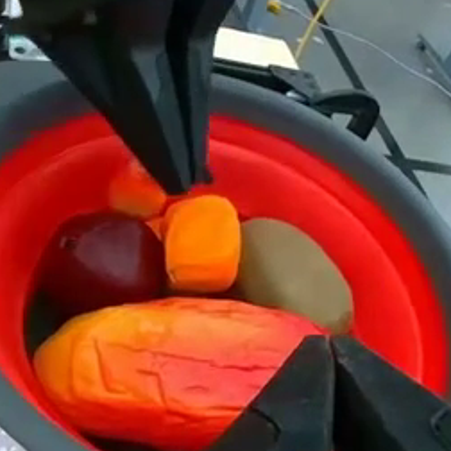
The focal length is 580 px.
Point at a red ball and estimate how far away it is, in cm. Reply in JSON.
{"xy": [101, 272], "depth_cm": 21.4}
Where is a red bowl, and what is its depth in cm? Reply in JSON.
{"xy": [45, 185], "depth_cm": 22.6}
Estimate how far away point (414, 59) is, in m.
3.155
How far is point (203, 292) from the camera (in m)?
0.232
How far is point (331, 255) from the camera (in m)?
0.276
